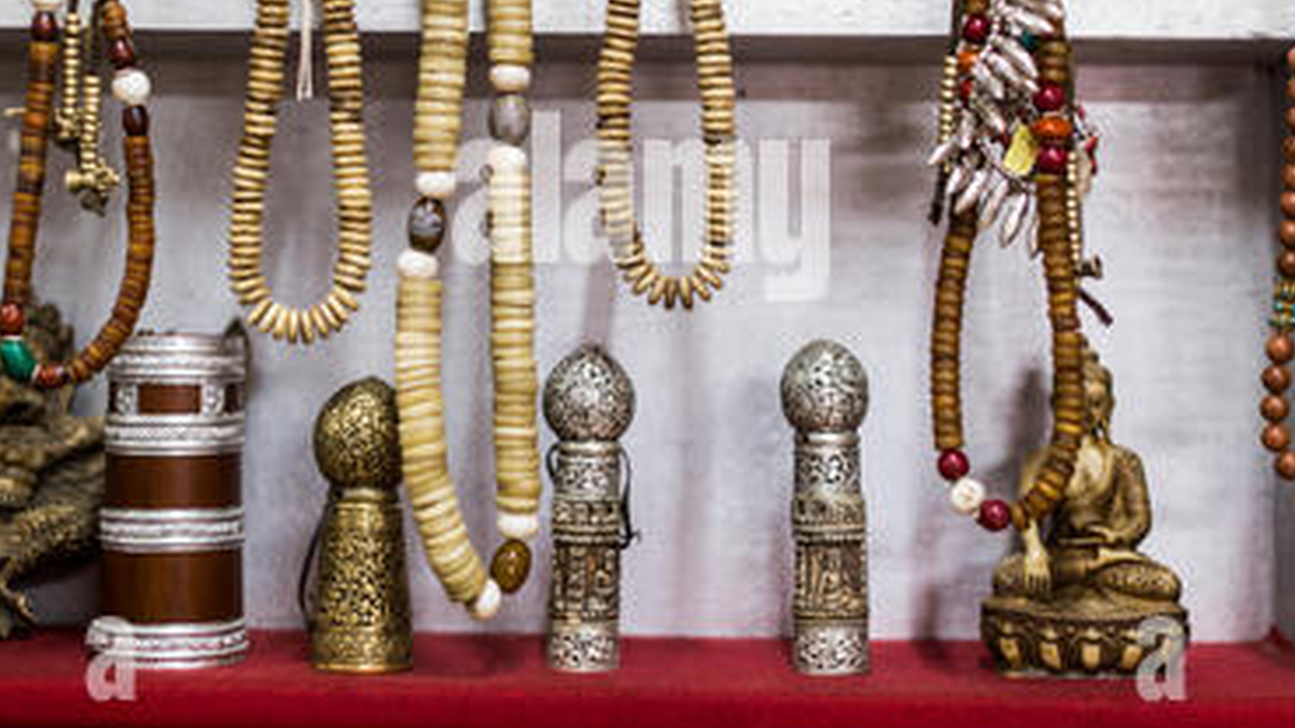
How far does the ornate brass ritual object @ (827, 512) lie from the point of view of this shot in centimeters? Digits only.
80.5

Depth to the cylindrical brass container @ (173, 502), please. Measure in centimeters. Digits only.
80.8

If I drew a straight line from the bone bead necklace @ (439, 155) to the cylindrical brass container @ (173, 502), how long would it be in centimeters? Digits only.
13.9

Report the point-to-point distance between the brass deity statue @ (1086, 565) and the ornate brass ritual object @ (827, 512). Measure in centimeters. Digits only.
8.4

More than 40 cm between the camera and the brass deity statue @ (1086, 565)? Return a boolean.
True

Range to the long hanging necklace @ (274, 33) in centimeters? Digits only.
80.4

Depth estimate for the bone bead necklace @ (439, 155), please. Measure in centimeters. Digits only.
79.4

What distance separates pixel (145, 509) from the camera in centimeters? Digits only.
80.8

